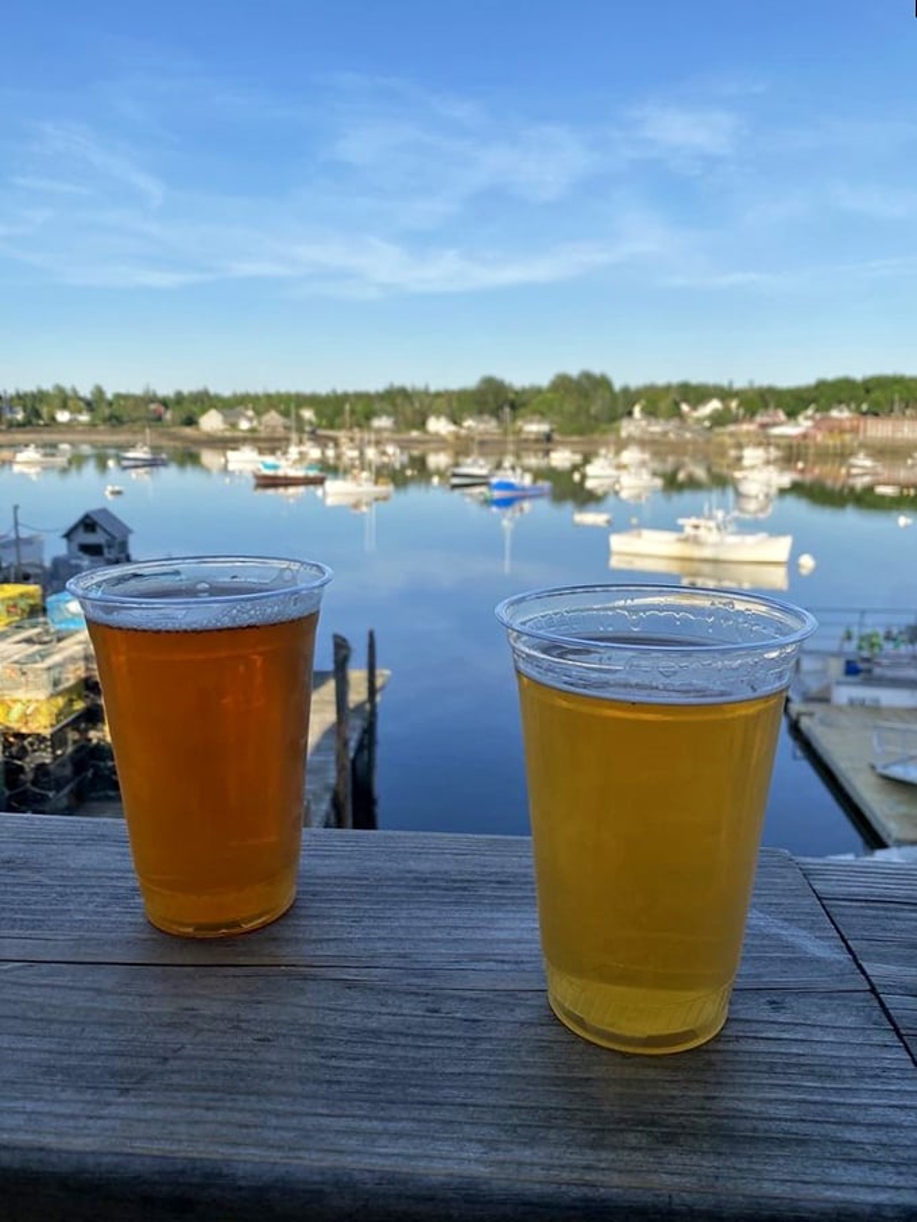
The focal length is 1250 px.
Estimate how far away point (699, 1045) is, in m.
0.379
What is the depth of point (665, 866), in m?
0.372
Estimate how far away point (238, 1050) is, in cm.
37.8
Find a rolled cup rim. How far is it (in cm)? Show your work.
Position in the image: (658, 594)
Endpoints: (496, 607), (817, 623)
Apparent span = √((817 - 496)² + (623 - 607)²) = 321 px
Physical span ≈ 9.9 cm
Distance from the camera = focal length · physical span / apparent span = 1250 · 9.9 / 321 = 38.6 cm
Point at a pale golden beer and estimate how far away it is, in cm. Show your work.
Position in the image: (647, 797)
Endpoints: (639, 1048), (656, 587)
Apparent span = √((656 - 639)² + (1048 - 587)²) = 461 px
Physical span ≈ 13.8 cm
Distance from the camera = focal length · physical span / apparent span = 1250 · 13.8 / 461 = 37.4 cm
